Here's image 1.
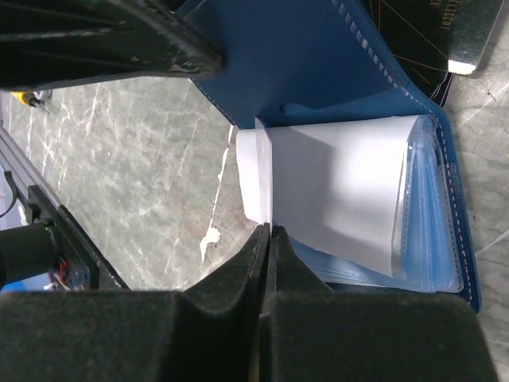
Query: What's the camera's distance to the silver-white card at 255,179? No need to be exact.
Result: The camera is separated from the silver-white card at 255,179 by 7 inches.
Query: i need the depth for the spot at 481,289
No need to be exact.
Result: Looking through the camera, the spot at 481,289 is about 5 inches away.
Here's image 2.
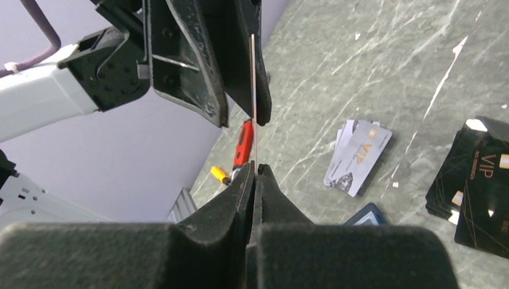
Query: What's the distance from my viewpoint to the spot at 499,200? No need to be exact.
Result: The spot at 499,200 sits 9 inches from the camera.
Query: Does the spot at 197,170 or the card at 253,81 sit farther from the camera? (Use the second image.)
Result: Seen from the camera, of the spot at 197,170 and the card at 253,81 the further one is the spot at 197,170.
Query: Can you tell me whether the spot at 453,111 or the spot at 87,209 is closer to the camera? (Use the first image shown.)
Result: Depth-wise, of the spot at 453,111 and the spot at 87,209, the nearer is the spot at 453,111.
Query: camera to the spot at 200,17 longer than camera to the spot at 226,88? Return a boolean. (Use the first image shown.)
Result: False
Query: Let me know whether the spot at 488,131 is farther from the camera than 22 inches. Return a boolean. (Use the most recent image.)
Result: False
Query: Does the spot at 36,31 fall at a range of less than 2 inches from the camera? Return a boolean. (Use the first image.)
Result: False
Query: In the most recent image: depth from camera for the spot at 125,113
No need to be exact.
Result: The spot at 125,113 is at a depth of 28 inches.
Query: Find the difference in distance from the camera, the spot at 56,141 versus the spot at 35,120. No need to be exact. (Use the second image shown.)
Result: Relative to the camera, the spot at 56,141 is deeper than the spot at 35,120 by 15 inches.
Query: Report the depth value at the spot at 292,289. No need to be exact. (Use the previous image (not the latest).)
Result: The spot at 292,289 is at a depth of 3 inches.
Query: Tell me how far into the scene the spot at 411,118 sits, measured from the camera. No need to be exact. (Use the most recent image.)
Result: The z-distance from the camera to the spot at 411,118 is 13 inches.
